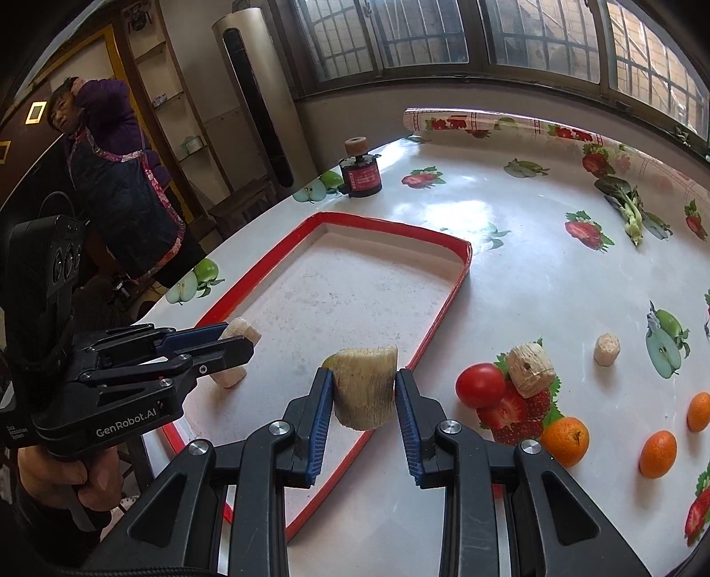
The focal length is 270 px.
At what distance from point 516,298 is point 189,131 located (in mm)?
2169

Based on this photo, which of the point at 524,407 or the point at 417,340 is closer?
the point at 524,407

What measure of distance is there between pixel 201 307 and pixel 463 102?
1405 millimetres

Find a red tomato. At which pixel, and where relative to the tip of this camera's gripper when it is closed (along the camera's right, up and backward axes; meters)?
(480, 384), offset (0.075, -0.014, -0.031)

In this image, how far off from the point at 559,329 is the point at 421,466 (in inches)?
7.78

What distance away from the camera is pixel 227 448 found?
0.071 metres

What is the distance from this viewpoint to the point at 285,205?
0.409 meters

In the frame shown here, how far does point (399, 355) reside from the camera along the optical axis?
0.701 ft

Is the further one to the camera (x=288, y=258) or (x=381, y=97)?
(x=381, y=97)

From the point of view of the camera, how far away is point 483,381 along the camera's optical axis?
0.160 m

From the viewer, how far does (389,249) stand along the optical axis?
0.301 m

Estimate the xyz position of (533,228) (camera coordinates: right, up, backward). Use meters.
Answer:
(0.209, 0.094, -0.276)

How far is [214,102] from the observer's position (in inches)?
53.31

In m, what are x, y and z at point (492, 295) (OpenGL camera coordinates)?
(0.120, 0.009, -0.230)

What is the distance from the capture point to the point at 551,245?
0.253 m

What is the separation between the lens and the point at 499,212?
30.9 cm

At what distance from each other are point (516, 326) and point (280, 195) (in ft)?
6.817

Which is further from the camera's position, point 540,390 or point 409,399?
point 540,390

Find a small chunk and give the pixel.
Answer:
(606, 349)
